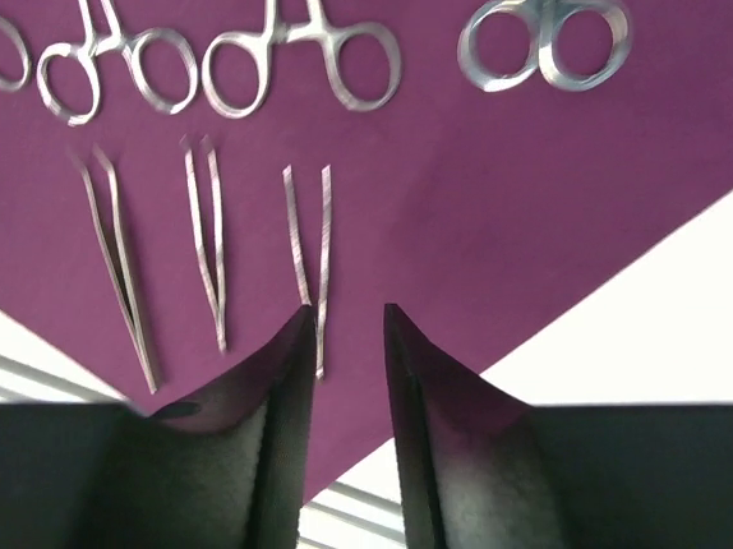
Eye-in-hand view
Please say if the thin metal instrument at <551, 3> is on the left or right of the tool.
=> Right
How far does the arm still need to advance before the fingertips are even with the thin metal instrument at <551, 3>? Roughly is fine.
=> About 3 in
